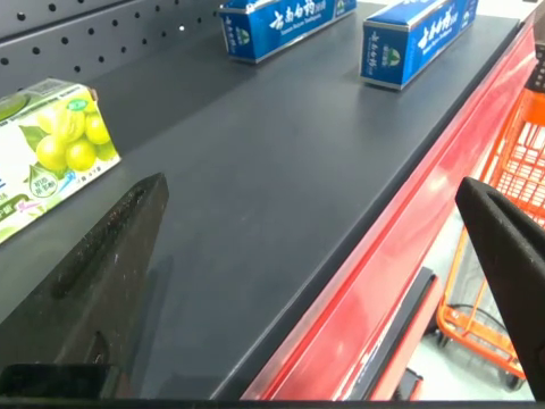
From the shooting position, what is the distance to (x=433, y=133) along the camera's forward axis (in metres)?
0.23

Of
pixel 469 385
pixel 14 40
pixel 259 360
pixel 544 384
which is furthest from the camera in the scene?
pixel 469 385

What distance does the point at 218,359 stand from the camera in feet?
0.45

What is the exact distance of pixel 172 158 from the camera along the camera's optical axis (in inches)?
9.17

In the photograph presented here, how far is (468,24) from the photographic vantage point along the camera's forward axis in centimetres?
34.9

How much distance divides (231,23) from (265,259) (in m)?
0.25

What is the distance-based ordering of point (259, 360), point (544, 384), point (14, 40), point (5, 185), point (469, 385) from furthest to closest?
1. point (469, 385)
2. point (14, 40)
3. point (5, 185)
4. point (259, 360)
5. point (544, 384)

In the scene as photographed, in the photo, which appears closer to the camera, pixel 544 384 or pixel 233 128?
pixel 544 384

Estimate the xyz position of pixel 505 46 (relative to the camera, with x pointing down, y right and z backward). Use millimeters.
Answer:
(-140, 206, -320)

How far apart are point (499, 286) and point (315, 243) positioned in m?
0.09

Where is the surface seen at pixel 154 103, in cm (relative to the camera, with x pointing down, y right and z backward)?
(-8.0, -9.3, -29.7)

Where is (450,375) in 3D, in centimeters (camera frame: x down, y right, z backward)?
(43.1, 44.9, -91.1)

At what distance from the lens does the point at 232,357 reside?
138mm

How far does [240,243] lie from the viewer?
177 mm

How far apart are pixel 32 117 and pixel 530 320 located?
0.23 m

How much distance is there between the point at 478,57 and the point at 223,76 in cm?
21.3

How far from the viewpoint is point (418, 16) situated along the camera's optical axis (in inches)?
9.93

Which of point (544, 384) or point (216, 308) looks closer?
point (544, 384)

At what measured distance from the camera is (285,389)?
14.6 cm

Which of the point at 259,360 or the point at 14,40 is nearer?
the point at 259,360

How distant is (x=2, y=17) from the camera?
30.7 centimetres

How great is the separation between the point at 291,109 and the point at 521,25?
0.27 meters

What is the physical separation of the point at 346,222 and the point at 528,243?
94mm
